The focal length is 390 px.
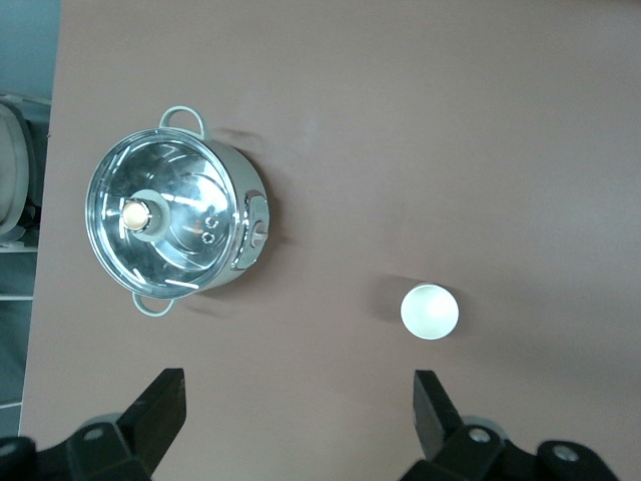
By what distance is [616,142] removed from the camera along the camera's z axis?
1.791 ft

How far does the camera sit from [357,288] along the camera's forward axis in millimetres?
639

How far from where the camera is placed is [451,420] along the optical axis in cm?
11.5

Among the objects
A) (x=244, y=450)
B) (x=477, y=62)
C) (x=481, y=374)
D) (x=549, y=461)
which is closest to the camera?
(x=549, y=461)

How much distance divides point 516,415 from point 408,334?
0.682 feet

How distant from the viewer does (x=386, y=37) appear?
59.6cm

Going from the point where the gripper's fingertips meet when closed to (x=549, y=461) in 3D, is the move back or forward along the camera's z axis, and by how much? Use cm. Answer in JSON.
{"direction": "back", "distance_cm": 7.1}

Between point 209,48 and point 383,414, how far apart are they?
2.239 ft

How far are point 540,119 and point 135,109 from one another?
66.9 centimetres

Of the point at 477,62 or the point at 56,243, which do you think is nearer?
the point at 477,62

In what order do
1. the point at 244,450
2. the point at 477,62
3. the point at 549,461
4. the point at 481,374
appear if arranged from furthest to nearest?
1. the point at 244,450
2. the point at 481,374
3. the point at 477,62
4. the point at 549,461

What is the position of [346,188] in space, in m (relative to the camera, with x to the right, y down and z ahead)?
(0.036, -0.090, 0.628)

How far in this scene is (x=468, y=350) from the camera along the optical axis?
61.1 cm

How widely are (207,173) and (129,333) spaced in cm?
35.8

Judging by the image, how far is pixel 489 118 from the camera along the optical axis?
0.576m

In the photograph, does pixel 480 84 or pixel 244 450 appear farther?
pixel 244 450

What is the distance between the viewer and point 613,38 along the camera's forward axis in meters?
0.536

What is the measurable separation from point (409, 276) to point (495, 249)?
13.6cm

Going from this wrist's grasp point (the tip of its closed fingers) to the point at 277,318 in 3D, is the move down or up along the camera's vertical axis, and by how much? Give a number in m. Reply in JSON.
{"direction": "down", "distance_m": 0.064}

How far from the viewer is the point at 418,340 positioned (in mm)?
626

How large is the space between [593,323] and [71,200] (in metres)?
0.919

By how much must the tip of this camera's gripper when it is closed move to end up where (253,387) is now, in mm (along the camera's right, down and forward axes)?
(-114, 192, 527)

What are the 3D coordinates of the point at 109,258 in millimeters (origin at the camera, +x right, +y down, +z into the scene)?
(-321, 20, 578)

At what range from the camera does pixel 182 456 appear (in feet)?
2.409

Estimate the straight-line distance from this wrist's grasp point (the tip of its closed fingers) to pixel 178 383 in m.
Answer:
0.049

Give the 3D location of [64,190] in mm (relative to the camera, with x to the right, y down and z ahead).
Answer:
(-495, -103, 736)

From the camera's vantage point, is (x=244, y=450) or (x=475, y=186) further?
(x=244, y=450)
